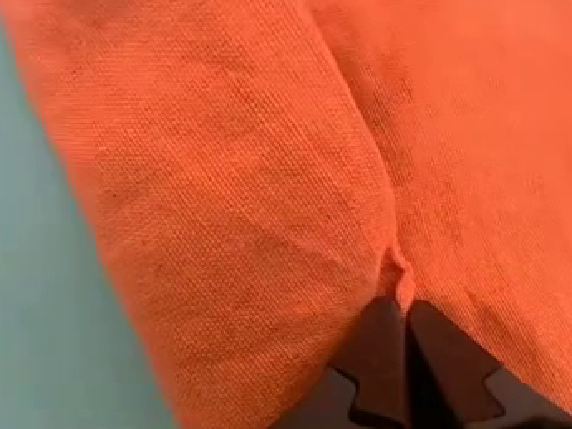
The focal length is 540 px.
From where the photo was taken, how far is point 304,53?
112 mm

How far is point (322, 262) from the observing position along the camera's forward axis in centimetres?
10.6

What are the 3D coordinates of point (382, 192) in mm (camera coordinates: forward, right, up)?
(113, 21, 5)

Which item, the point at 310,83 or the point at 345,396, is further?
the point at 310,83

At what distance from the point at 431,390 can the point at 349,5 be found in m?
0.093

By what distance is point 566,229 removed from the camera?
0.417ft

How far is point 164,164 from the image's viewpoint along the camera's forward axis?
0.356 ft

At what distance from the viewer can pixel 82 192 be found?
113 mm

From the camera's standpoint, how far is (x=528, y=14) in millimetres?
135

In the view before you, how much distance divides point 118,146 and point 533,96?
3.93 inches

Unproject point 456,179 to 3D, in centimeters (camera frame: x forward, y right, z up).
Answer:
(12.5, 4.1, 0.8)

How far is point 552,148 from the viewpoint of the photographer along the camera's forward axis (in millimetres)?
131

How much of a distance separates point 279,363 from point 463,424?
51 millimetres

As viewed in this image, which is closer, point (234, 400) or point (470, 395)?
point (470, 395)

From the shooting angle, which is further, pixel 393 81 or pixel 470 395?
pixel 393 81

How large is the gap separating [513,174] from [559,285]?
0.096ft

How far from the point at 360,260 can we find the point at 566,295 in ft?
0.182

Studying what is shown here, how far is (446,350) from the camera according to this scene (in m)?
0.077

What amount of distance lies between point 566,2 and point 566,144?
1.53 inches

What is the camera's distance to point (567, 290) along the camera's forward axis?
12.3 centimetres

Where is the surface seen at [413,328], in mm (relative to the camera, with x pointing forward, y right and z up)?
(87, 21, -19)
